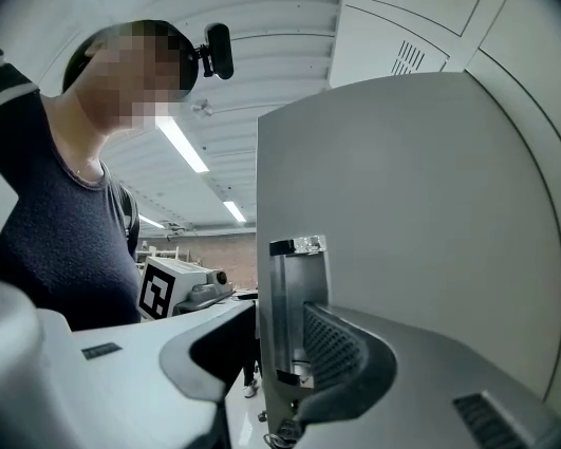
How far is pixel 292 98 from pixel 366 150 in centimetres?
187.0

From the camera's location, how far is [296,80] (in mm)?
1253

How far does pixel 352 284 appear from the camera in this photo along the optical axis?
88 millimetres

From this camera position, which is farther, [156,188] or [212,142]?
[156,188]

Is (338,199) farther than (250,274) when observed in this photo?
No

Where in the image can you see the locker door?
(423, 184)

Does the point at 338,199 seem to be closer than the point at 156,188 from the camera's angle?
Yes

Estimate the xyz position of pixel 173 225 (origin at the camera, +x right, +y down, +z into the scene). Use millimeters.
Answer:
(-3286, 35, 4414)

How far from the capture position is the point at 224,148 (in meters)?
2.098

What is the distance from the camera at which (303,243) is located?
4.21 inches

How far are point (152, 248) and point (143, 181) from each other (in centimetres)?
305.8

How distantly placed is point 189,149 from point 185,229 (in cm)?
361.0

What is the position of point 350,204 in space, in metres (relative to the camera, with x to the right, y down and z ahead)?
(0.045, -0.013, 0.098)

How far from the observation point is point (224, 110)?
1.522 metres

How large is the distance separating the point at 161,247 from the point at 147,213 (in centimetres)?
146.7

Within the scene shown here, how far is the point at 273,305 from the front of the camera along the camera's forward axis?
10.5 centimetres

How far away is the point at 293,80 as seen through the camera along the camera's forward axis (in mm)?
1252

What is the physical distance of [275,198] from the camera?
0.405 ft
